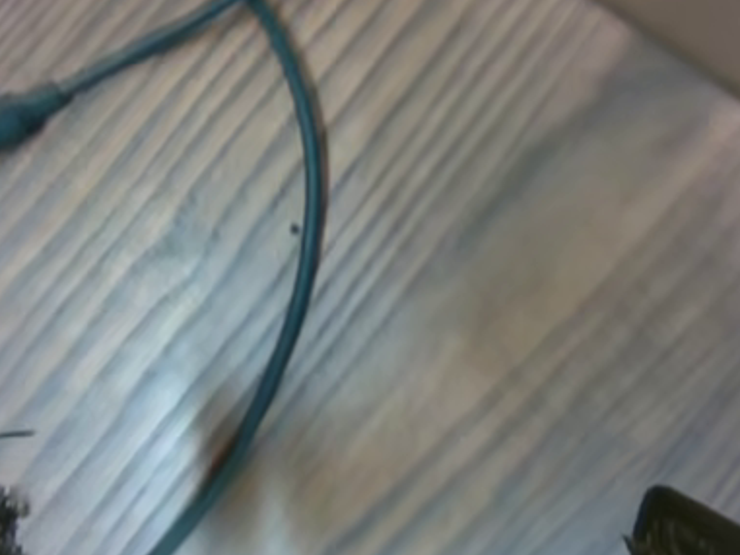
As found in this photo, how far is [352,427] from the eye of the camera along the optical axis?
154 mm

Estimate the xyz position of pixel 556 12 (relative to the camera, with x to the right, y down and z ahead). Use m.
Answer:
(0.046, -0.065, 0.158)

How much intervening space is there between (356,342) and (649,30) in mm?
103

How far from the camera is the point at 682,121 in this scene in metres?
0.155

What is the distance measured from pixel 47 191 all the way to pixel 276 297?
2.66 inches

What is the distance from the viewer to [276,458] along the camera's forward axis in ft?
0.505

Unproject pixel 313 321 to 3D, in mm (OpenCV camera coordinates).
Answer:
(-14, 11, 156)

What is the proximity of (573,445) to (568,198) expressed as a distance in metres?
0.059

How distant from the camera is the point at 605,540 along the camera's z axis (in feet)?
0.491

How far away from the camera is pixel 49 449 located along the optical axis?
0.156 metres

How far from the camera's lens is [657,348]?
0.152 meters

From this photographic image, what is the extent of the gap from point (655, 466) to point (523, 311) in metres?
0.047

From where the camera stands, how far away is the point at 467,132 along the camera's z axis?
157 millimetres

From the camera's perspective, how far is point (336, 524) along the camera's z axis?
0.500 feet

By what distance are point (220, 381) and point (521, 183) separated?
0.089 metres

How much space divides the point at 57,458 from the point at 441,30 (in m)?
0.146

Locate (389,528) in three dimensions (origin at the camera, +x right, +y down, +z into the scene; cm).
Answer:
(0.5, 6.1, 15.2)

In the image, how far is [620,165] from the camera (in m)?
0.155
